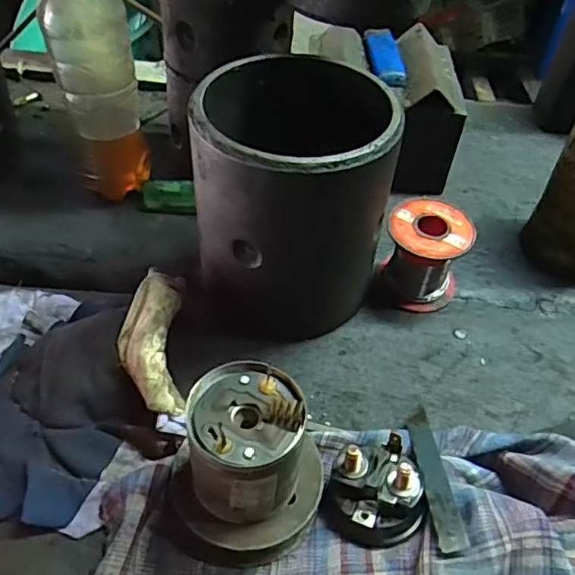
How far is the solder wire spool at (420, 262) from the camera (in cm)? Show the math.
Edge pixels: (441, 201), (399, 308)
Physical size ≈ 7.5 cm
Size in pixels = √((441 − 399)² + (308 − 201)²) = 115 px
Focal length ≈ 580 px
Distance from the camera = focal length × physical size ÷ size in pixels = 580 × 7.5 ÷ 115 = 37.8 cm
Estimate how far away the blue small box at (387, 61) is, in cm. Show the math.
Edge pixels: (375, 29), (394, 87)
Physical size ≈ 4.8 cm
Size in pixels = √((394 − 375)² + (87 − 29)²) = 61 px
Distance from the camera = focal length × physical size ÷ size in pixels = 580 × 4.8 ÷ 61 = 45.6 cm
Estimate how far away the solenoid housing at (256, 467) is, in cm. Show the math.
Edge pixels: (245, 360), (245, 552)
Physical size ≈ 8.7 cm
Size in pixels = 552 − 360 = 192 px
Distance from the camera = focal length × physical size ÷ size in pixels = 580 × 8.7 ÷ 192 = 26.3 cm
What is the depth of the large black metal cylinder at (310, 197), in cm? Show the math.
Edge pixels: (295, 54), (295, 341)
Physical size ≈ 16.8 cm
Size in pixels = 341 − 54 = 287 px
Distance from the camera = focal length × physical size ÷ size in pixels = 580 × 16.8 ÷ 287 = 34.0 cm
